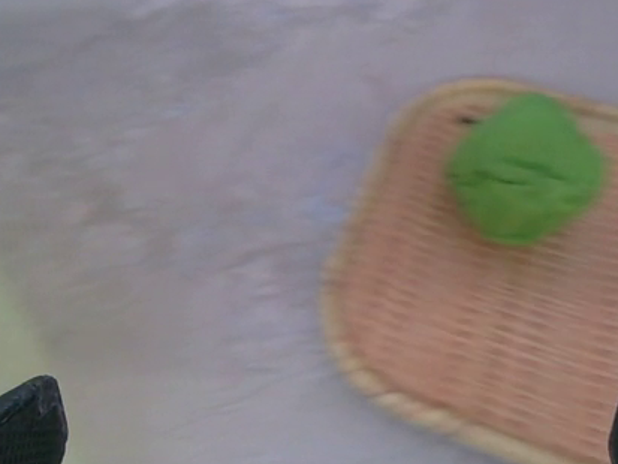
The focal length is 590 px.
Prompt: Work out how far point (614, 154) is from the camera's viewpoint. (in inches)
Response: approximately 12.4 in

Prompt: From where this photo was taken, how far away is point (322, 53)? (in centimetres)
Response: approximately 39.4 cm

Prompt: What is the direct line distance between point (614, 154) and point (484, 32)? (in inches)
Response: approximately 4.9 in

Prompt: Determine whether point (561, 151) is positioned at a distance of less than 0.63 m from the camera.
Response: yep

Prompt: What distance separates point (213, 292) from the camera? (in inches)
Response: approximately 12.8 in

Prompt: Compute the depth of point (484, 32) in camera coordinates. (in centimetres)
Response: approximately 38.5 cm

